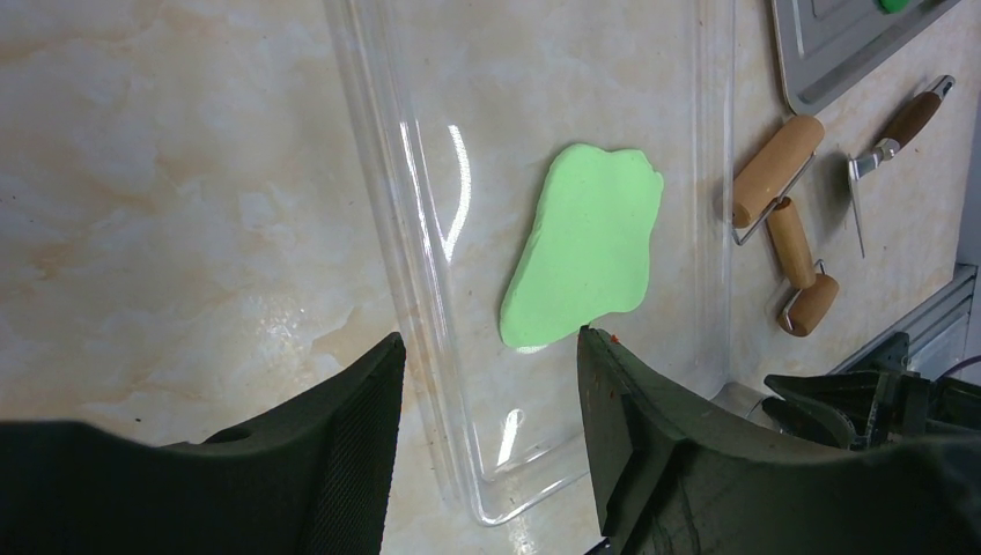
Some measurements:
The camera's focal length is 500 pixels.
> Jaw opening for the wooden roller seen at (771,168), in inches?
~1.2 in
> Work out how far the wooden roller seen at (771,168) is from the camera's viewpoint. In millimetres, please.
~373 mm
